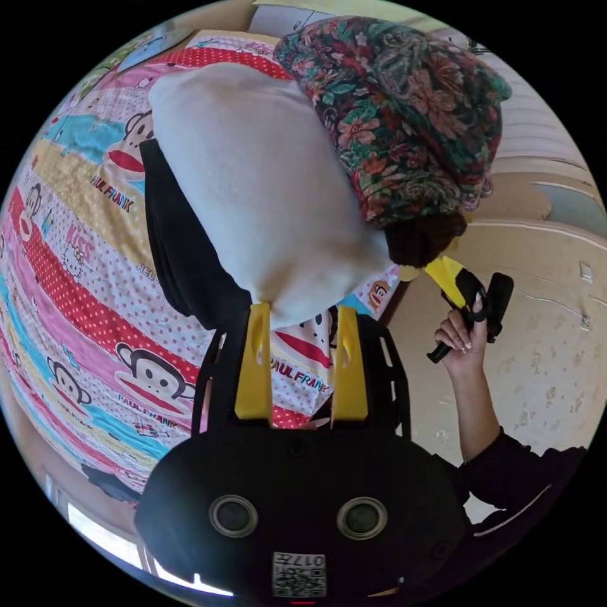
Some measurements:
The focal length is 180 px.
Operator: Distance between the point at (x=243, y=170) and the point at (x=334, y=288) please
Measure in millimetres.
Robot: I get 133 millimetres.
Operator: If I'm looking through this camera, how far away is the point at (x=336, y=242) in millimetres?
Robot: I'd say 143 millimetres.
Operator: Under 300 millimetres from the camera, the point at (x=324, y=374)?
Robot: Nope
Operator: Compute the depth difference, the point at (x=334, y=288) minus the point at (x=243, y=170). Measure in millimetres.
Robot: Something like 80 millimetres.
